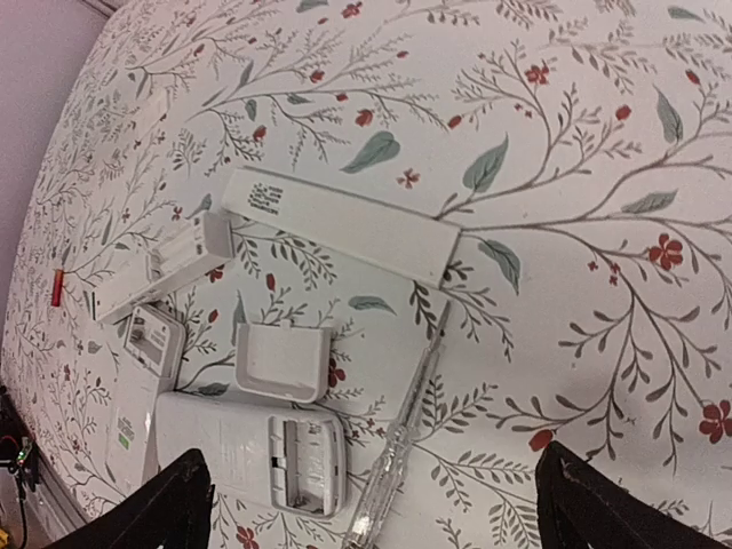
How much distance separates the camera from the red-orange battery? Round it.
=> 14 inches
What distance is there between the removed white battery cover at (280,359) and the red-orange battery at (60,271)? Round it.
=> 13 inches
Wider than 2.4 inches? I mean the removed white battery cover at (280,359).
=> no
